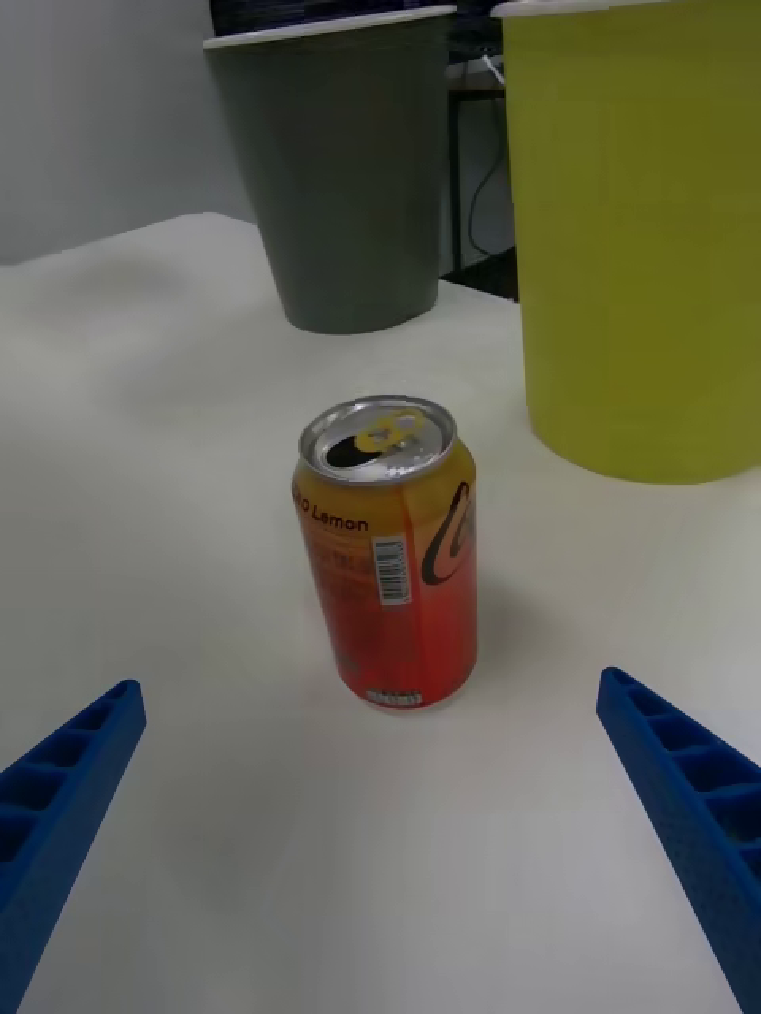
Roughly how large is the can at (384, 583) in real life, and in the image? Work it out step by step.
Physical size ≈ 12.8 cm
Edges: (382, 396), (386, 705)
Apparent size = √((386 − 382)² + (705 − 396)²) = 309 px
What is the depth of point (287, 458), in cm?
43.7
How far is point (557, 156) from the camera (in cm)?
29.0
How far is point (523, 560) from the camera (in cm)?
33.4
